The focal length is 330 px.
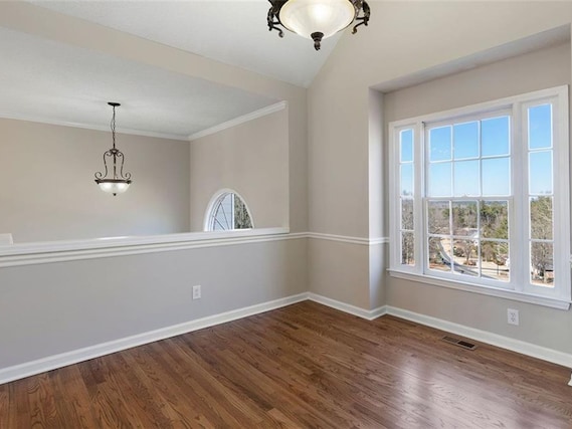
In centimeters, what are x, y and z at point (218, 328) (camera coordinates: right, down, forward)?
(-69, 117, 340)

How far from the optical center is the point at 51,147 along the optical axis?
5.23 meters

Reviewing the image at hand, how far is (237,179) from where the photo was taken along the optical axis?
552 cm

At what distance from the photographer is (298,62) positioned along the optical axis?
382cm

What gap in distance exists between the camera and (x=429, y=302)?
10.9ft

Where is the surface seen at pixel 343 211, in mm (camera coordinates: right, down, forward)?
(672, -35, 3808)

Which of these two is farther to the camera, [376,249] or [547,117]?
[376,249]

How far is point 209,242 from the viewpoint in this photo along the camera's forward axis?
3.48 m

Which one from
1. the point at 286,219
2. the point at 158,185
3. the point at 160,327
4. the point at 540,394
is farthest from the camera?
the point at 158,185

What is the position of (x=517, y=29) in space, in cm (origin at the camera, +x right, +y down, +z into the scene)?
(174, -139, 241)

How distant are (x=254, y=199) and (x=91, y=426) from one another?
3555 millimetres

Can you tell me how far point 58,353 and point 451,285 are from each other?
3.45 meters

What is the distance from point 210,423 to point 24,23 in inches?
123

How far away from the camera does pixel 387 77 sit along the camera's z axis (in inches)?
129

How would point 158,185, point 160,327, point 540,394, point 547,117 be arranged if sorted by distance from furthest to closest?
point 158,185 > point 160,327 > point 547,117 > point 540,394

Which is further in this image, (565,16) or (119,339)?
(119,339)

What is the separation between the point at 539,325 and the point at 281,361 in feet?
6.88

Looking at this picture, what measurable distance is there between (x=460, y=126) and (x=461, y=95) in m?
0.27

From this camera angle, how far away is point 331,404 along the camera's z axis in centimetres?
208

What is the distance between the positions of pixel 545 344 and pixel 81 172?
21.0 ft

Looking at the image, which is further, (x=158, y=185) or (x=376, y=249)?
(x=158, y=185)

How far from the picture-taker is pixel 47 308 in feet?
8.57

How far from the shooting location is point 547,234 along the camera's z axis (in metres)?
2.55
